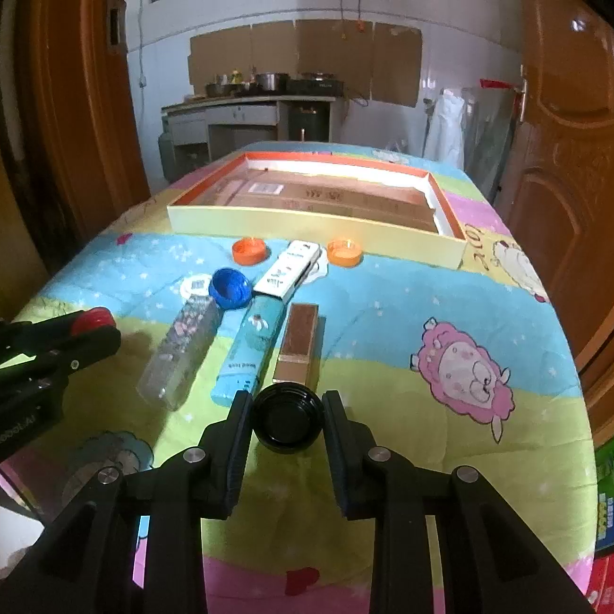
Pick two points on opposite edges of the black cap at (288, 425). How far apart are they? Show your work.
Physical span ≈ 2.9 cm
Edges: (288, 381), (288, 454)
Span in the image = 454 - 381 = 73 px
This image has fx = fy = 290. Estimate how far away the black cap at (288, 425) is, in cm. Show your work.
Distance from the camera = focal length × physical span / span in the image = 290 × 2.9 / 73 = 11.5 cm
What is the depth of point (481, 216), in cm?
34.2
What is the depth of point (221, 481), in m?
0.07
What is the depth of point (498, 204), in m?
0.92
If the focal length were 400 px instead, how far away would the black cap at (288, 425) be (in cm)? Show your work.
Distance from the camera = focal length × physical span / span in the image = 400 × 2.9 / 73 = 15.9 cm
